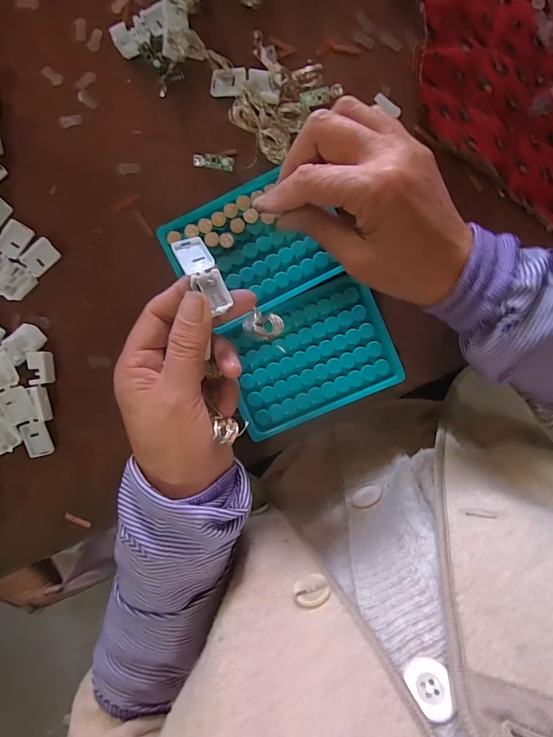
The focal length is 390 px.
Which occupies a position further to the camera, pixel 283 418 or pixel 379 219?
pixel 283 418

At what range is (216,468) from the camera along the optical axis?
242 millimetres

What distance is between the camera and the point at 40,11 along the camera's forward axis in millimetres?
314

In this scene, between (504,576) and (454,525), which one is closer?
(504,576)

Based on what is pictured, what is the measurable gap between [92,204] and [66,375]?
0.140 m

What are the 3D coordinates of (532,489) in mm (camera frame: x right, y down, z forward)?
(183, 87, 275)

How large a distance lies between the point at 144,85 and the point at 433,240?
0.267m

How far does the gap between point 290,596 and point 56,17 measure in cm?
47.2

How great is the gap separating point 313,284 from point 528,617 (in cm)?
24.1

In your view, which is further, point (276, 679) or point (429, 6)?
point (429, 6)

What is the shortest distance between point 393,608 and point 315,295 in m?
0.218

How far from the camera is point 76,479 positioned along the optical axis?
322 millimetres

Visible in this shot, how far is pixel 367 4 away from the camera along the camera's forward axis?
0.309 meters

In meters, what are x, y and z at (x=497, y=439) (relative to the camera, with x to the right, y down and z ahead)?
(0.204, 0.066, 0.356)

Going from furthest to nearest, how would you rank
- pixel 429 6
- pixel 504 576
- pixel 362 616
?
pixel 429 6, pixel 362 616, pixel 504 576

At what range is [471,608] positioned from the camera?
19.5 cm

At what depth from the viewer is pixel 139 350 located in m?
0.237

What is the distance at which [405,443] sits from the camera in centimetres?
36.7

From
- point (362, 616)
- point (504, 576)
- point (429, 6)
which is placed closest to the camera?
point (504, 576)

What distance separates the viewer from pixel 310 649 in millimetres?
205

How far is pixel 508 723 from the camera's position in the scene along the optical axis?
0.522 ft

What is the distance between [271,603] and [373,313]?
0.714ft

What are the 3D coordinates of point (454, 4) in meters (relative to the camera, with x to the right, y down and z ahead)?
(0.136, -0.279, 0.295)
